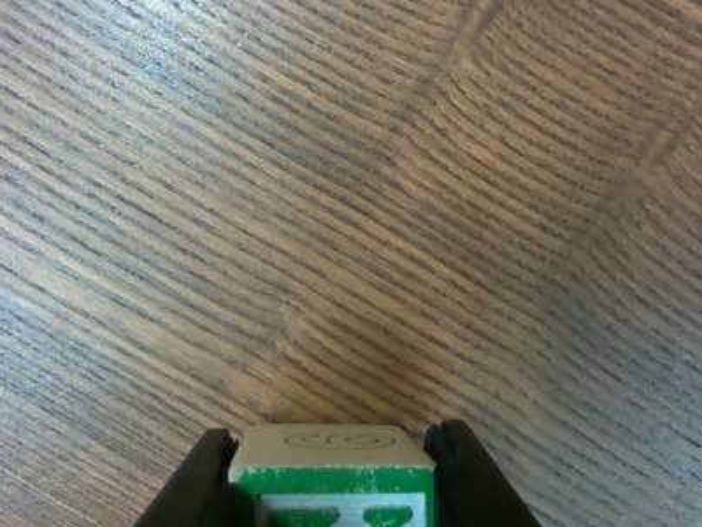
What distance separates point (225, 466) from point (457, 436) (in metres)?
0.036

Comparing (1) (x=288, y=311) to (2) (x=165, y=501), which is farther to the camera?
(1) (x=288, y=311)

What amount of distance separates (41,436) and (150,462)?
0.074ft

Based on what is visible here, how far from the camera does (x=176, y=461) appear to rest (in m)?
0.109

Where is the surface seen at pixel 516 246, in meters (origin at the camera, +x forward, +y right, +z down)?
(0.098, 0.028, -0.003)

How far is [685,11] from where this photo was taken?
0.294 feet

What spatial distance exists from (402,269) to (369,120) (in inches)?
1.02

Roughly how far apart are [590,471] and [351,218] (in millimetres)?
63

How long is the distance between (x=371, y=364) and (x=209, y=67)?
5.8cm

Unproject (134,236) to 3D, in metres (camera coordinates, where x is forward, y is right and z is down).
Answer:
(0.101, -0.039, -0.005)

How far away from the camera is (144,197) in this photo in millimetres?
100

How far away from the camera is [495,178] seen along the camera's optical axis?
96mm

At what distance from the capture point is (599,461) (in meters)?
0.104

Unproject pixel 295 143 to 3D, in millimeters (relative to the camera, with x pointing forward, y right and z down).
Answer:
(97, -9, -20)

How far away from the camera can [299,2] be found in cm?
9.3

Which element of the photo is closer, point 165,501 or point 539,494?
point 165,501

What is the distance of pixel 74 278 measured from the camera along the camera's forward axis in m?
0.104

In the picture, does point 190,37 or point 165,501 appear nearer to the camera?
point 165,501

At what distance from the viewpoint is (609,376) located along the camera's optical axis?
101mm

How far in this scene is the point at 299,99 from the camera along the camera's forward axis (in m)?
0.095
